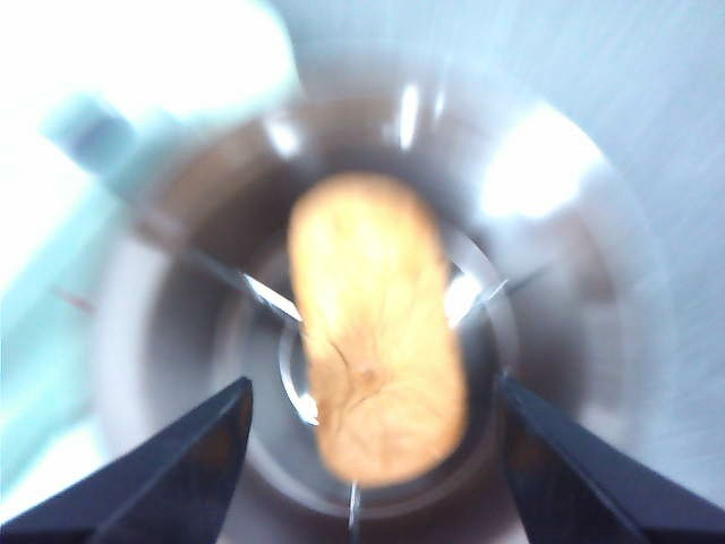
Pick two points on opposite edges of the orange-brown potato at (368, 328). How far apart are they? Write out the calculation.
Real size ≈ 4.1 cm
Opposite edges: (303, 339), (446, 317)
Size in the image = √((446 − 303)² + (339 − 317)²) = 145 px
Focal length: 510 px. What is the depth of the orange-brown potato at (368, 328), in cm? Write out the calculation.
Distance from the camera = focal length × real size / size in the image = 510 × 4.1 / 145 = 14.4 cm
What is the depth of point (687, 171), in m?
0.29
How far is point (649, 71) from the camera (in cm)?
30.7
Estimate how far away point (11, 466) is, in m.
0.20
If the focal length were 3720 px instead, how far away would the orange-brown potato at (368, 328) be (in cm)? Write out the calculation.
Distance from the camera = focal length × real size / size in the image = 3720 × 4.1 / 145 = 105.2 cm
